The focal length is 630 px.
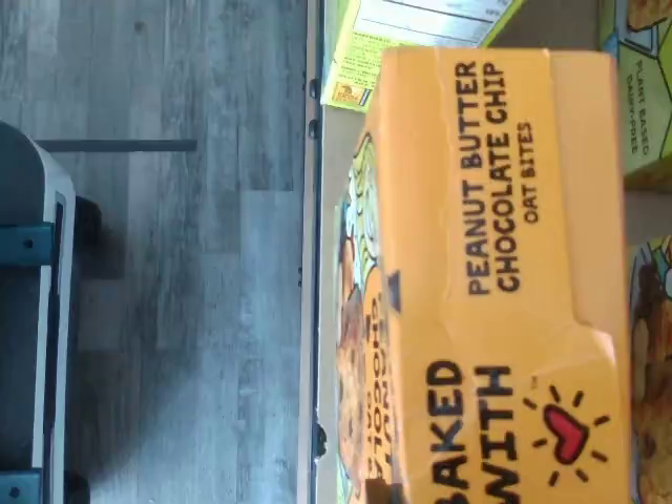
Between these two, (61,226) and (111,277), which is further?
(111,277)

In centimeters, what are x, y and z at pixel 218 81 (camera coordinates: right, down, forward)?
(-20.4, -29.4, 102.8)

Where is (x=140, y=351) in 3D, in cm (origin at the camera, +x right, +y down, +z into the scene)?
(-30.9, 13.2, 96.0)

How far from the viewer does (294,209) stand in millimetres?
1008

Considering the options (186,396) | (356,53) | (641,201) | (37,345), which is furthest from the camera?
(186,396)

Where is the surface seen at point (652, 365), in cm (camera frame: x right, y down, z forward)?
(11.3, 3.8, 23.5)

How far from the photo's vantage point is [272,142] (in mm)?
1020

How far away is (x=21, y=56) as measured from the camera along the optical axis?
39.88 inches

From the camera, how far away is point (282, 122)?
1026mm

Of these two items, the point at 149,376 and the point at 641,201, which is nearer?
the point at 641,201

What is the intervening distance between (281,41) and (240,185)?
251 millimetres

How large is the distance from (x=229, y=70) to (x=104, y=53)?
0.20m

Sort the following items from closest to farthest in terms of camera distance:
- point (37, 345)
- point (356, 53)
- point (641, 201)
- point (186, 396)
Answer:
point (356, 53) < point (641, 201) < point (37, 345) < point (186, 396)

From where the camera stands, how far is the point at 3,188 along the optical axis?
65.0 cm

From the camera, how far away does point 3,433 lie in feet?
2.04

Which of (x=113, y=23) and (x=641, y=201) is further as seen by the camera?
(x=113, y=23)

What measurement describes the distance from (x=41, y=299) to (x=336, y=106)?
0.49 m

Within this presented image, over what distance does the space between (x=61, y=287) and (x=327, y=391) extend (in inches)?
20.88

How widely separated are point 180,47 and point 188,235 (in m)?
0.31

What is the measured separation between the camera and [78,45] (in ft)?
3.35

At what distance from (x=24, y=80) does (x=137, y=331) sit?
43.8 cm

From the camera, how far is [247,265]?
990 mm

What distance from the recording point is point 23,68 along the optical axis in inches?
39.78
